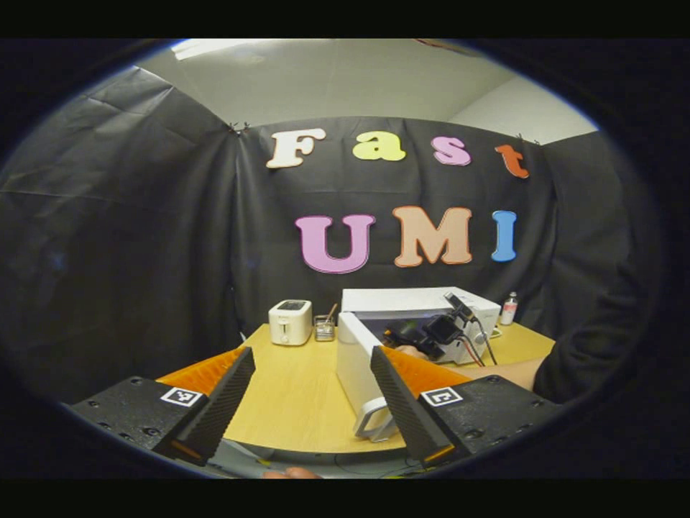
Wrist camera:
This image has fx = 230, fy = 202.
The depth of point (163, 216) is 566 millimeters.
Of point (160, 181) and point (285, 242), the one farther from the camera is point (285, 242).
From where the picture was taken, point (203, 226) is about 755 millimeters away.
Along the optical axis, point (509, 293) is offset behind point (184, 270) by 149 millimeters.
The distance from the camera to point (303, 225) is 913 millimeters.
